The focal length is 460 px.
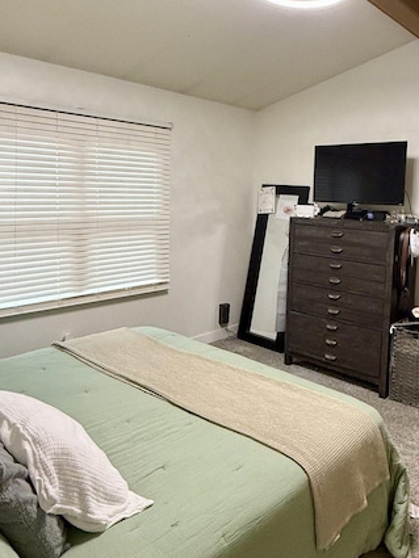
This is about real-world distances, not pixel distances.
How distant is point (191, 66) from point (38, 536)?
127 inches

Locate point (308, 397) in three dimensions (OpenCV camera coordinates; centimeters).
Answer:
(45, 52, 205)

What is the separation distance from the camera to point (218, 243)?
4.57 metres

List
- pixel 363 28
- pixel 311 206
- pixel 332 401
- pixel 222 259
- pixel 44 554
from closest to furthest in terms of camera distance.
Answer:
pixel 44 554
pixel 332 401
pixel 363 28
pixel 311 206
pixel 222 259

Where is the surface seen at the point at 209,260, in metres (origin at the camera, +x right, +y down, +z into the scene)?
(0.03, -0.20, 4.54)

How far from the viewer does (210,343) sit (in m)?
4.58

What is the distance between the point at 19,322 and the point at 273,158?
2.65 metres

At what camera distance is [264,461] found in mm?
1602

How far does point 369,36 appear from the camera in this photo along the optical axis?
124 inches

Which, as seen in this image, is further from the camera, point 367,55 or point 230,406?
point 367,55

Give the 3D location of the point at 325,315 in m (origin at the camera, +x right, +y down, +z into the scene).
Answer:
(0.95, 0.28, 3.60)

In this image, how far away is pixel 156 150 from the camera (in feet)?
12.9

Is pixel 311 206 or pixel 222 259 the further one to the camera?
pixel 222 259

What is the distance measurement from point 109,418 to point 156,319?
2300 millimetres

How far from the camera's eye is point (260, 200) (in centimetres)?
461

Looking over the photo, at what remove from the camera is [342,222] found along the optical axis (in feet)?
11.1

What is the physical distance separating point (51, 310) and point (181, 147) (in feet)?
5.65

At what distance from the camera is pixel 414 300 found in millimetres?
3522

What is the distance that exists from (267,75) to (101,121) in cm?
142

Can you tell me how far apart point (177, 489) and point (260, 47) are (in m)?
2.99

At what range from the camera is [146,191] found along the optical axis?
13.0 ft

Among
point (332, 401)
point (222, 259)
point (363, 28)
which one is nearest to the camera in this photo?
point (332, 401)

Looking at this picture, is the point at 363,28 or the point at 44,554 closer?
the point at 44,554
